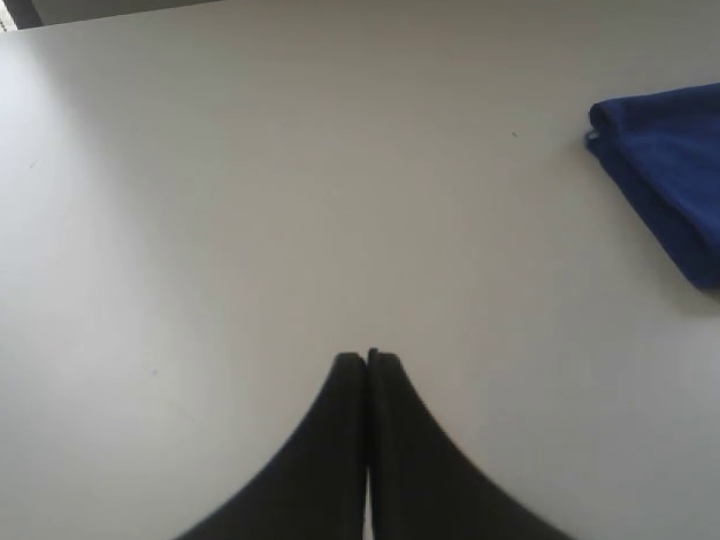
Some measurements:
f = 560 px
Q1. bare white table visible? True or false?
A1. True

